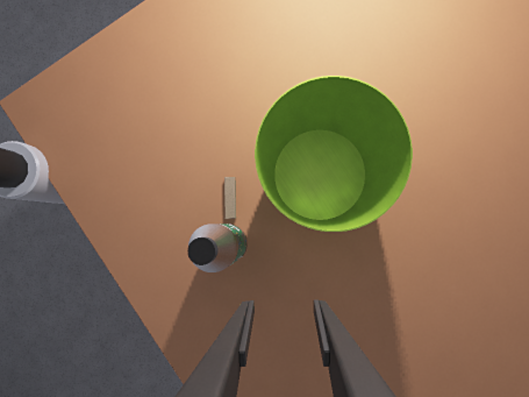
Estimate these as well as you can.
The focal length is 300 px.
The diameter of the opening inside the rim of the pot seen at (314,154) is 16.9 centimeters.
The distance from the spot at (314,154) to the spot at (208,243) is 23.5 centimeters.
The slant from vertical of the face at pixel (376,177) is 9 deg.
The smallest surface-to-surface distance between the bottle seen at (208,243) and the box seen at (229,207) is 0.9 centimeters.
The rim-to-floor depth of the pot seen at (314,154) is 14.0 centimeters.
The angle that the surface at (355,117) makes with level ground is 83 deg.
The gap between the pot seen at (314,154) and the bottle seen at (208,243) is 6.3 centimeters.
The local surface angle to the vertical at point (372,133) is 7 deg.
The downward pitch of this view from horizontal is 83 deg.
